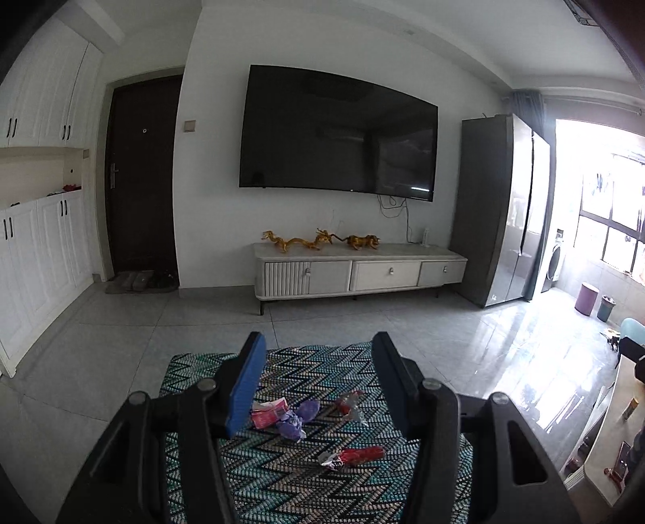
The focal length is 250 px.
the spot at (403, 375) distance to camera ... 0.08m
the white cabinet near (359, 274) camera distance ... 1.73m
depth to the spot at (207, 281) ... 1.74m
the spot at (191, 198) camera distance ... 1.50m
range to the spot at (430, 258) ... 1.87m
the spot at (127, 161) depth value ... 1.67m
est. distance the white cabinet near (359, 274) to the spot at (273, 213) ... 0.74m
